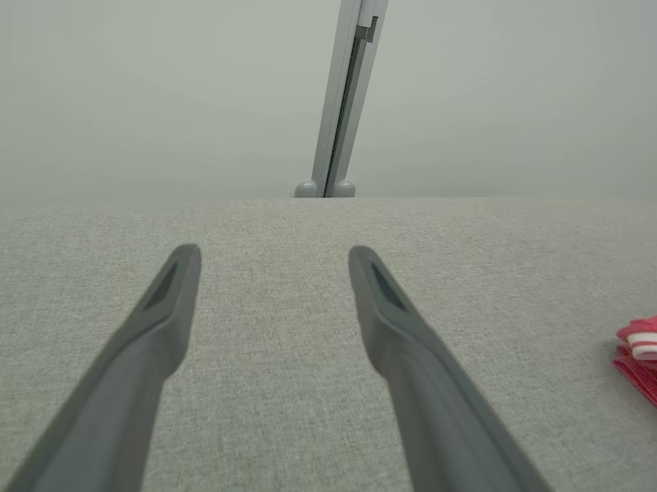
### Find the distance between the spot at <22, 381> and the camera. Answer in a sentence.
The spot at <22, 381> has a depth from the camera of 16.8 centimeters.

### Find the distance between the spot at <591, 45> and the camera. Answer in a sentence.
The spot at <591, 45> has a depth from the camera of 67.9 centimeters.

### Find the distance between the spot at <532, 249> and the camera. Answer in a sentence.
The spot at <532, 249> has a depth from the camera of 34.5 centimeters.

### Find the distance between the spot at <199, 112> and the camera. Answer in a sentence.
The spot at <199, 112> has a depth from the camera of 54.9 centimeters.

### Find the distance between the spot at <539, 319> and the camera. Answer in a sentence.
The spot at <539, 319> has a depth from the camera of 26.5 centimeters.

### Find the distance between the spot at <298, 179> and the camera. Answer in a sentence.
The spot at <298, 179> has a depth from the camera of 66.5 centimeters.

